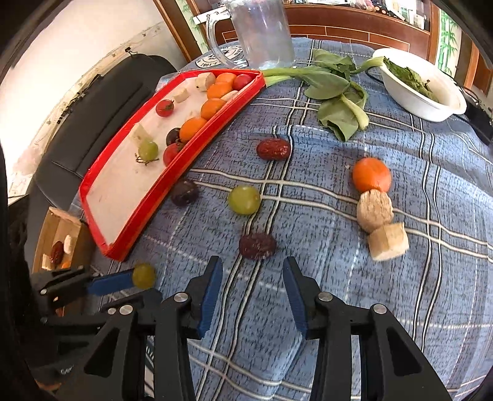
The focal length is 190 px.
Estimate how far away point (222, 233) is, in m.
0.156
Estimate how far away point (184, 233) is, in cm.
16.6
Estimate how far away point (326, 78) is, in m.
0.179
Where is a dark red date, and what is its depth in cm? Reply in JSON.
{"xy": [257, 246], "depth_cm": 13.4}
